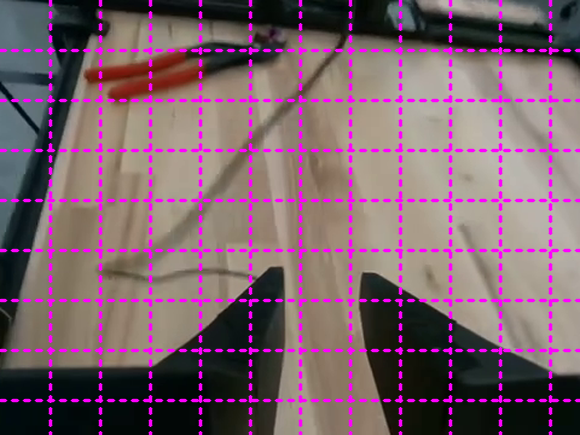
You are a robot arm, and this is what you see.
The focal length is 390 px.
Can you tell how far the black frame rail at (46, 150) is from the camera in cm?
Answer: Approx. 33.6 cm.
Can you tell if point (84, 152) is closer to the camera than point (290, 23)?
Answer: Yes.
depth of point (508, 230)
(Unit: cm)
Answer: Approx. 38.4 cm.
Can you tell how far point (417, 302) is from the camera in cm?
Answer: Approx. 8.5 cm.
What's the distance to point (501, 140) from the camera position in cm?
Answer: Approx. 47.1 cm.
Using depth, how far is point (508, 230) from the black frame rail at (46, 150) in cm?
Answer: Approx. 43.6 cm.
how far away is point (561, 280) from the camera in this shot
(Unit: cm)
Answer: Approx. 35.8 cm.
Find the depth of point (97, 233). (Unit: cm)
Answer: Approx. 29.8 cm.
